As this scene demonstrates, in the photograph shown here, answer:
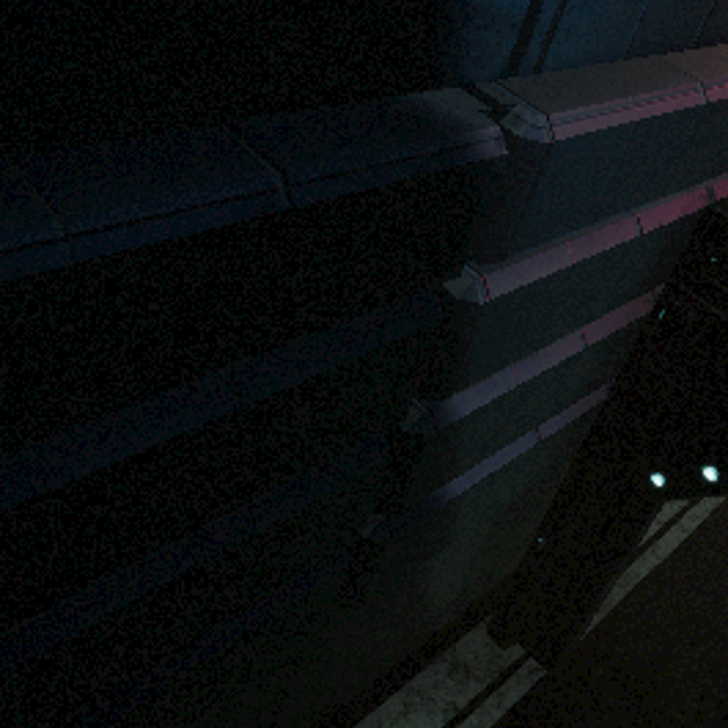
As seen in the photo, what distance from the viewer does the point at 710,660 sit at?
31.0 ft

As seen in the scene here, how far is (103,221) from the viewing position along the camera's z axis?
2517mm

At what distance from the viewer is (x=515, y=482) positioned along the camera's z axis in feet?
22.3

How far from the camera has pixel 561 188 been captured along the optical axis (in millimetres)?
4180

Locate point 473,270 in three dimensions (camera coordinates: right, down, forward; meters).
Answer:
(0.57, -0.49, 4.45)

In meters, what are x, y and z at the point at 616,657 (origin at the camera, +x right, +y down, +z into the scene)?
(2.48, 2.72, 9.23)

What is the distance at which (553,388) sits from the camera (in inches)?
238

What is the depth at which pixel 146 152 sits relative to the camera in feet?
9.15

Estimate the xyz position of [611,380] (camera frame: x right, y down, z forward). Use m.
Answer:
(1.93, 0.08, 6.91)

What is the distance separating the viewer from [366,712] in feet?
27.1

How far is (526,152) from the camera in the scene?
382 centimetres

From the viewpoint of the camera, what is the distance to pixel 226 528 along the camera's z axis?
4261 millimetres
